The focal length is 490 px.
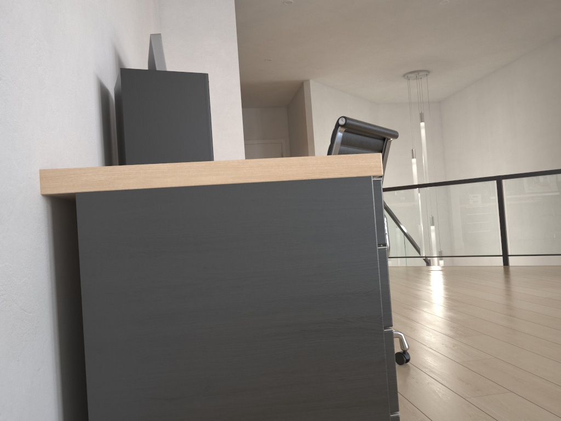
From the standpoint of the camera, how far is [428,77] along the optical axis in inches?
290

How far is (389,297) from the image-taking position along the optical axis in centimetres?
90

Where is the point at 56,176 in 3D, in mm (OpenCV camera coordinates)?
(-374, -56, 810)

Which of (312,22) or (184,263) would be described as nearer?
(184,263)

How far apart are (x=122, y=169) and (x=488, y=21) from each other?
5.58m

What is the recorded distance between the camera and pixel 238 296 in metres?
0.85

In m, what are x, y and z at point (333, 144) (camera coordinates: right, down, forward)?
(0.19, -0.23, 1.71)

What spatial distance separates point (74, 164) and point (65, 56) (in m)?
0.22

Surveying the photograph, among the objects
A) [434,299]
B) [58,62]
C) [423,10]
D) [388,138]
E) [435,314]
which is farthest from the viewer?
[423,10]

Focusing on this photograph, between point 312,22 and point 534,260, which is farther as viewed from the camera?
point 534,260

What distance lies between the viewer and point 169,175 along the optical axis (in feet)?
2.75

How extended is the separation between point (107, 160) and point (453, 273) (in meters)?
4.38

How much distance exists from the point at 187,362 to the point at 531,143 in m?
6.90

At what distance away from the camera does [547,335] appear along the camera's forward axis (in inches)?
93.1

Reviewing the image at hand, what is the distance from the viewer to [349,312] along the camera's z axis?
88 cm

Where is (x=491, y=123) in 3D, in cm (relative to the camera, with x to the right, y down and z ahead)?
(326, -135, 749)

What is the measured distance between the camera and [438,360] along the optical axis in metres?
2.09

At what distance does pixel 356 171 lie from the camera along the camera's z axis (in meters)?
0.89

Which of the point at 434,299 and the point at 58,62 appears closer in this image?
the point at 58,62

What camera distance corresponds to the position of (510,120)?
704cm

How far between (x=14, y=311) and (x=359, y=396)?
580 millimetres

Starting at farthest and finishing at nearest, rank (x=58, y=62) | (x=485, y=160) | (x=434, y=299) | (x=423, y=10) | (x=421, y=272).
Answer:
(x=485, y=160) > (x=421, y=272) > (x=423, y=10) > (x=434, y=299) > (x=58, y=62)

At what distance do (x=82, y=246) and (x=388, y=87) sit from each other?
24.8 feet
